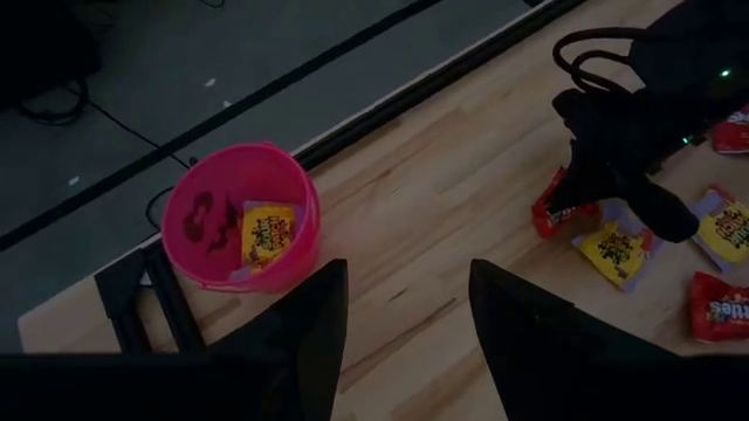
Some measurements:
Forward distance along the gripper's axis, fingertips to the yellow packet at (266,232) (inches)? 11.7
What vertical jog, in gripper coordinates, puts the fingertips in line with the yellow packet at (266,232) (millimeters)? down by 109
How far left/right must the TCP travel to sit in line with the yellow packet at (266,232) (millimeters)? left by 136
